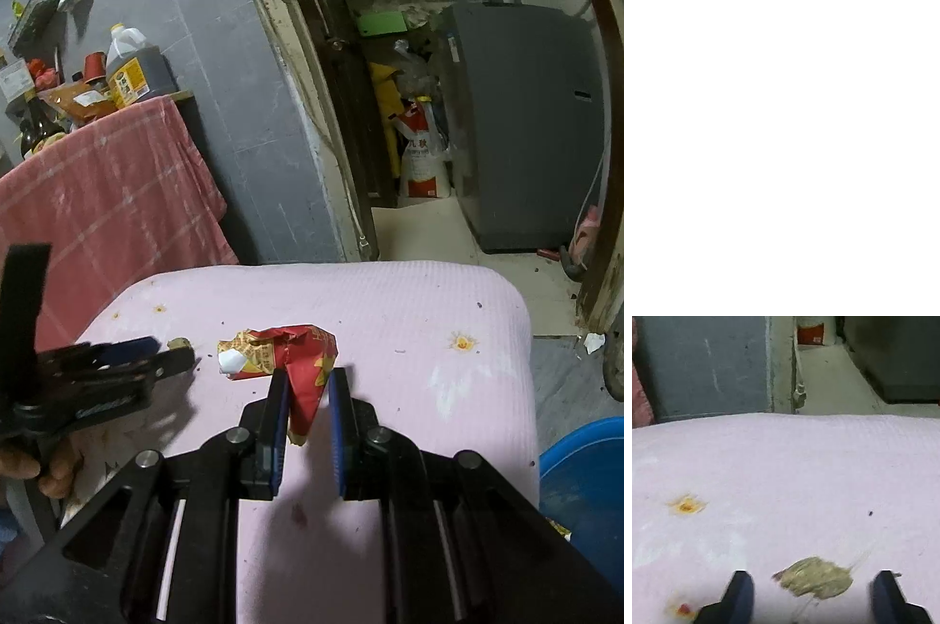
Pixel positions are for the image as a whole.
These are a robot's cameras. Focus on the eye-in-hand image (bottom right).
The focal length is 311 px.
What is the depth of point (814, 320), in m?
1.222
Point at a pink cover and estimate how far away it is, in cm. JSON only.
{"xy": [859, 472], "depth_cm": 16.1}
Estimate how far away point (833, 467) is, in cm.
16.2
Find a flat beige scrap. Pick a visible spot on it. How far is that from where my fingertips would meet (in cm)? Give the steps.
Where the fingertips would meet: pixel (809, 579), depth ~ 13.1 cm
Flat beige scrap: pixel (816, 577), depth ~ 12.6 cm
Forward = object depth - fingertip depth = 12.6 - 13.1 = -0.5 cm
Right of the fingertips ~ 0.3 cm
Down from the fingertips ~ -0.2 cm
Distance = sqrt(forward**2 + right**2 + down**2) = sqrt((-0.5)**2 + 0.3**2 + (-0.2)**2) = 0.6 cm
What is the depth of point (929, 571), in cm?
13.0
